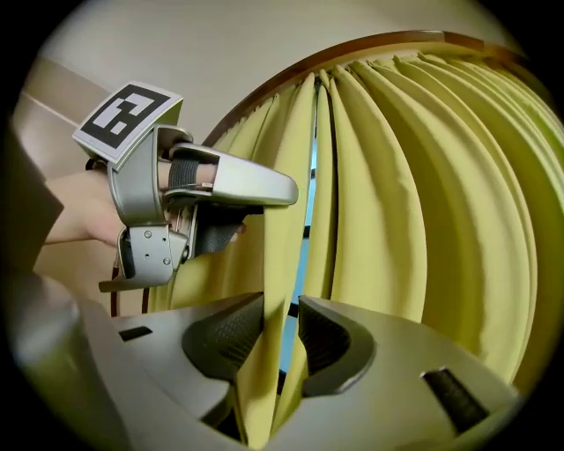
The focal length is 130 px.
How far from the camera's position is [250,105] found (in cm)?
72.3

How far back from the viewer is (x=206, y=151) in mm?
74
